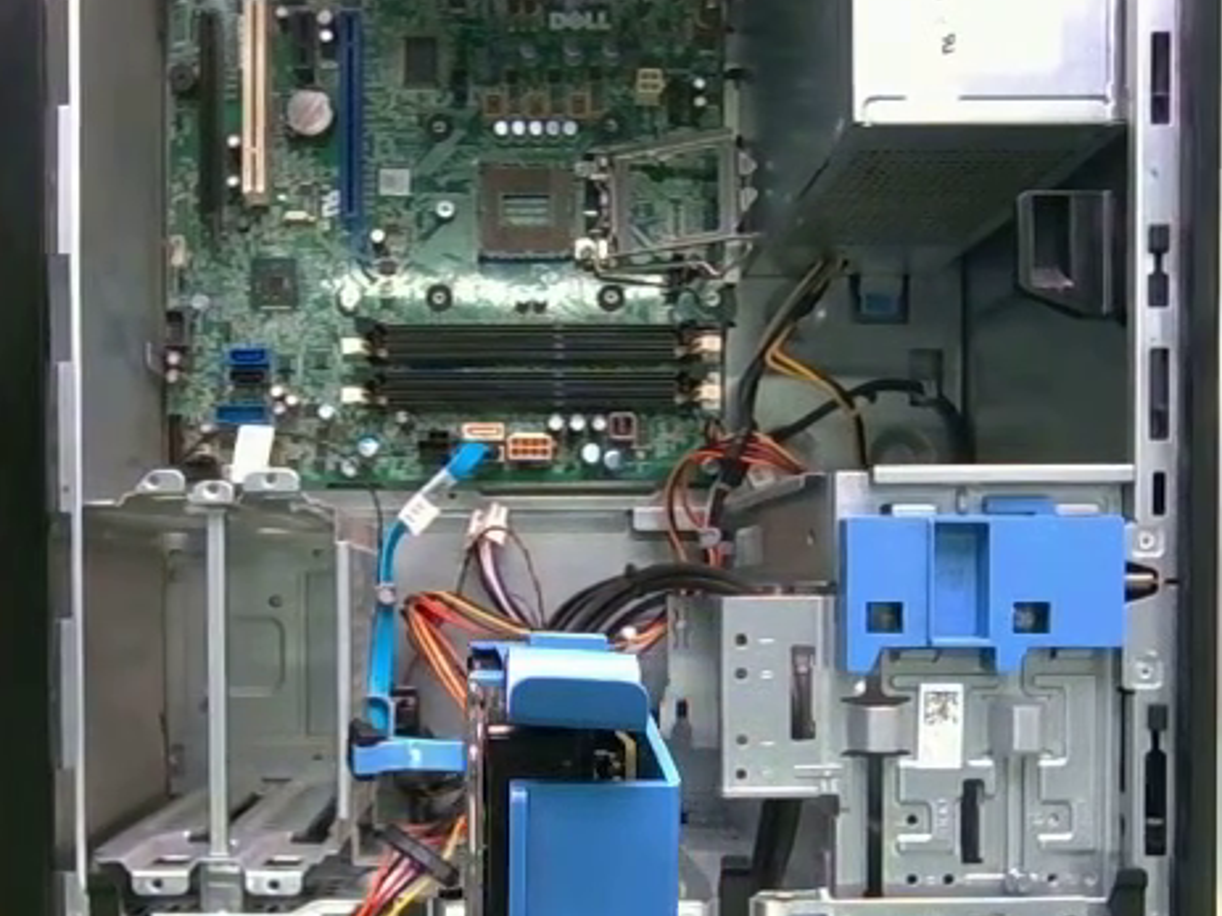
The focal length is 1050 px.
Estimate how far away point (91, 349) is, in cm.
32.3
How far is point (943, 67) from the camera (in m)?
0.311
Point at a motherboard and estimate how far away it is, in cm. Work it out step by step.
Position in the image: (455, 194)
Opposite edges: (170, 223), (740, 223)
Size in the image = 740 - 170 = 570 px
Actual size ≈ 24.5 cm
Distance = focal length · actual size / size in the image = 1050 · 24.5 / 570 = 45.1 cm
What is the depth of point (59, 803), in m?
0.309
